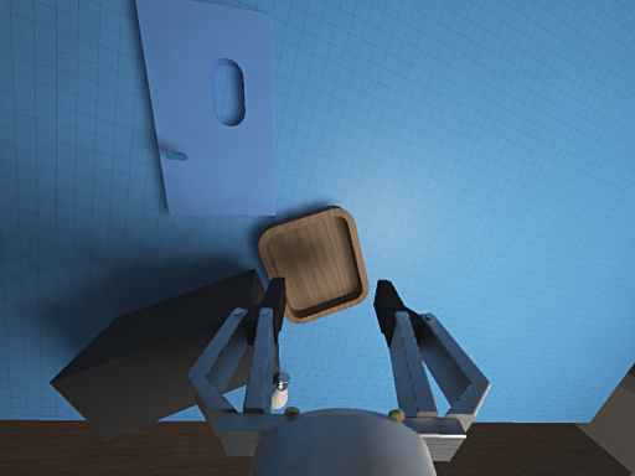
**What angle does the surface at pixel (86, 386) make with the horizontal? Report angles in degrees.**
0

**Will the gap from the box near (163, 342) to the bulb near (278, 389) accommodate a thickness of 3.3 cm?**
Yes.

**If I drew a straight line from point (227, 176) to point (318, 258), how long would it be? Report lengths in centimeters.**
10.0

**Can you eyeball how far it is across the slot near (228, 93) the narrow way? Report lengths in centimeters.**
2.1

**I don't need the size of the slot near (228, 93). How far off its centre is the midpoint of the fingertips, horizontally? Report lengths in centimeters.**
14.3

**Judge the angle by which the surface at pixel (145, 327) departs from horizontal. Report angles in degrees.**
90

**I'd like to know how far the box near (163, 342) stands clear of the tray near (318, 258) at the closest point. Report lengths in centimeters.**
0.9

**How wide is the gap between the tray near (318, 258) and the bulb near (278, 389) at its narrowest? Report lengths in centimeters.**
6.6

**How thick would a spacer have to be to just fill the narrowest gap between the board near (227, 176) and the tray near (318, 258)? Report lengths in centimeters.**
0.7

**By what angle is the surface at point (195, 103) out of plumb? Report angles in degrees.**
90

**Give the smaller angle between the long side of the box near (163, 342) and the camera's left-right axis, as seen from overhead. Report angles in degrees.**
17

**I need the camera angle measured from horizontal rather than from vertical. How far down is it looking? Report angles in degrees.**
70

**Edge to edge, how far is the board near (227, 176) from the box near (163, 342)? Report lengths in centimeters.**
4.9

